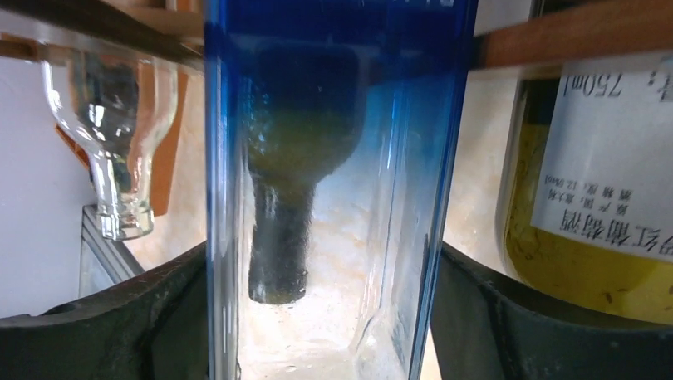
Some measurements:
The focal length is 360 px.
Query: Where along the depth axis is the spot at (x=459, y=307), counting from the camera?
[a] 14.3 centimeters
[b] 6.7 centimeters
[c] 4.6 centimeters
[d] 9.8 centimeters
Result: d
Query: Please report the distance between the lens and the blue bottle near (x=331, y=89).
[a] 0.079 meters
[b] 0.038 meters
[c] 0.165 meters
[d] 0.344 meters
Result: a
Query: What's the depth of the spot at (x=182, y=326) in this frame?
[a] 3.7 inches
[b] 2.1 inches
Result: a
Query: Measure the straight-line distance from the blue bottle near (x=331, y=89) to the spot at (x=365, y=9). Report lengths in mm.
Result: 17 millimeters
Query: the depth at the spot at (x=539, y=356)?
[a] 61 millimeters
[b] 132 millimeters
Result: a
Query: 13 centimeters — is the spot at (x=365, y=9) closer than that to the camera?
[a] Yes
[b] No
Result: a
